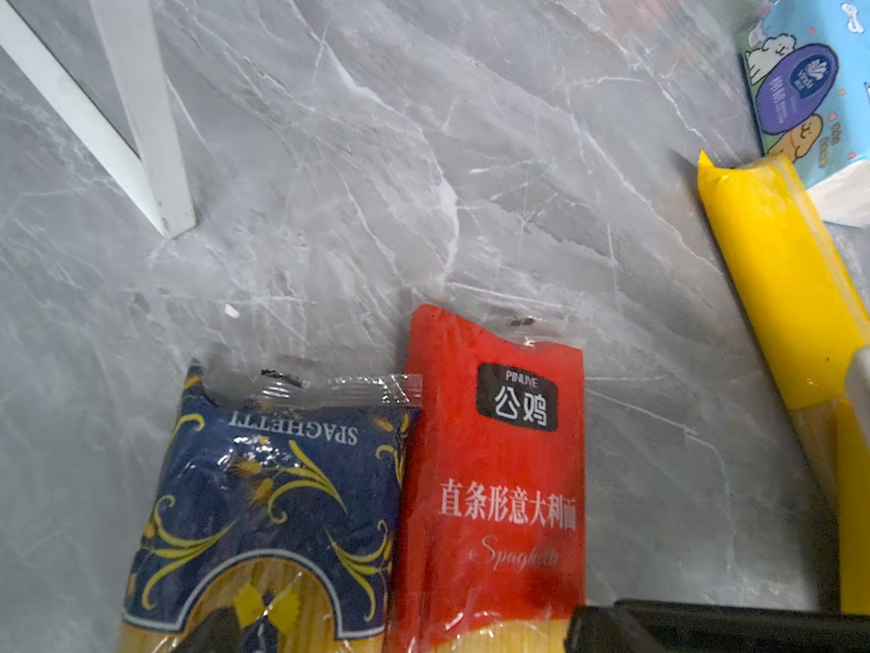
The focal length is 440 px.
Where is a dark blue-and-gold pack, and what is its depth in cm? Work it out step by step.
Position in the image: (267, 490)
Edge pixels: (139, 547), (389, 584)
Apparent span = √((389 − 139)² + (584 − 547)²) = 253 px
Physical span ≈ 7.4 cm
Distance = focal length × physical span / apparent span = 440 × 7.4 / 253 = 12.9 cm
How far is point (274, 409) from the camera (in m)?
0.141
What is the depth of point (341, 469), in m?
0.141
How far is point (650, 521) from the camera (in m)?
0.215
